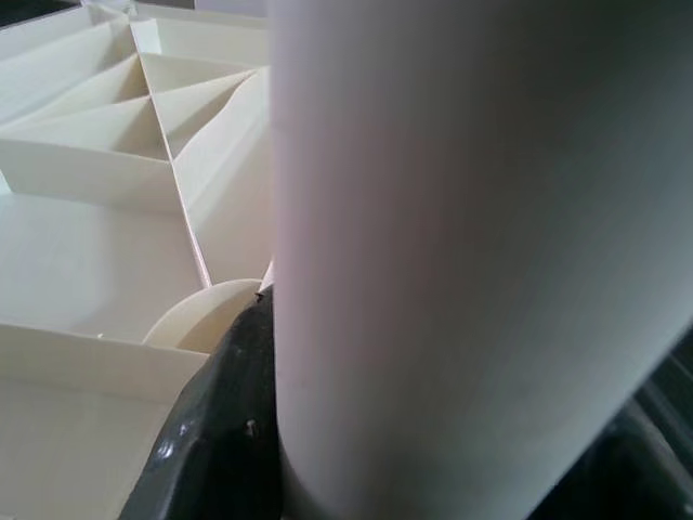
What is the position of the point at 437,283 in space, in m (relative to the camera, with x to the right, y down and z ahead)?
(0.010, 0.003, 0.048)

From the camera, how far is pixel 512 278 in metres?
0.05

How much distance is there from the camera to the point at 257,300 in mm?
74

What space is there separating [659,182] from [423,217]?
0.02m

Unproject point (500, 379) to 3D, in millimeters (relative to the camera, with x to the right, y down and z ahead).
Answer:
(20, 15, 54)

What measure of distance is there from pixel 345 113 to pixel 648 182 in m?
0.03

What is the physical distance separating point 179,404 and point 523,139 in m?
0.06

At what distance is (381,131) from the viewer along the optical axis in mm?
43

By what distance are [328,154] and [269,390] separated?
0.03 meters

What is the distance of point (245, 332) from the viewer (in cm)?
6.5

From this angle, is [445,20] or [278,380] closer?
[445,20]

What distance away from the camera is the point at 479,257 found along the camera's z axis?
1.82 inches

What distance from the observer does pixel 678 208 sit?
4.2 cm

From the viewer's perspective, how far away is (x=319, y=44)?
4.2 centimetres

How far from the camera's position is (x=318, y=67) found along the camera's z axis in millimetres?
43

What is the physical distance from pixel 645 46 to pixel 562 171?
0.038ft

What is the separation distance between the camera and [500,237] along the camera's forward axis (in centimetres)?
4.5

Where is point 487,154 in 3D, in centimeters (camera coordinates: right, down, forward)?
(1.4, -1.0, 4.1)
